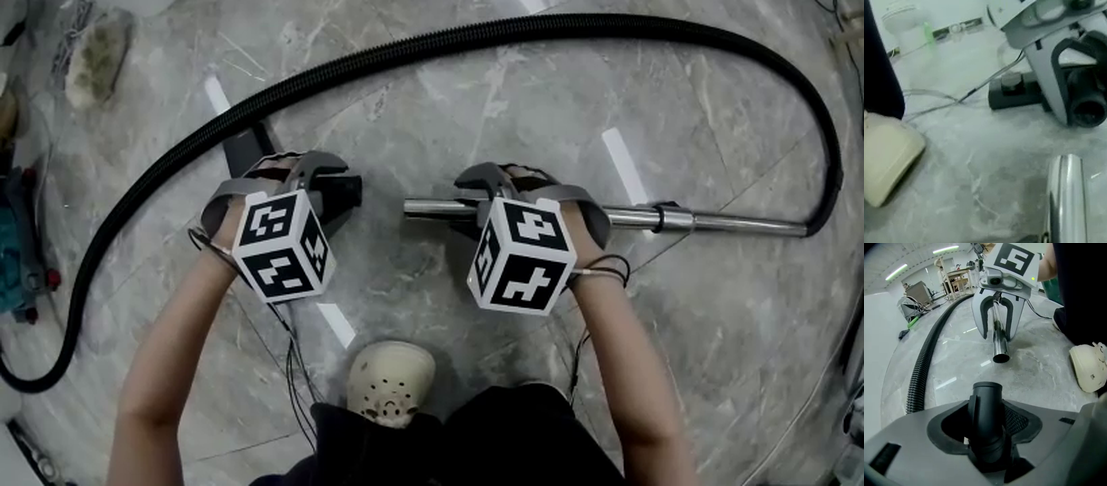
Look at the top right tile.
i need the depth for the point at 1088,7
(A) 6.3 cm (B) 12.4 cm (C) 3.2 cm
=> (B)
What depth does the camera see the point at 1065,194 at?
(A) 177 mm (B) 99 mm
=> (B)
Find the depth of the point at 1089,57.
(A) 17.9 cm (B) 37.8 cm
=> (B)
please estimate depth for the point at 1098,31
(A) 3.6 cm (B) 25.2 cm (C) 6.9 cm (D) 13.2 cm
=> (D)
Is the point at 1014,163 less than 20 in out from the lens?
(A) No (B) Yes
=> (B)
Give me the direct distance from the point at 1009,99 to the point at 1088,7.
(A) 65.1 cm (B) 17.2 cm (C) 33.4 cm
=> (B)
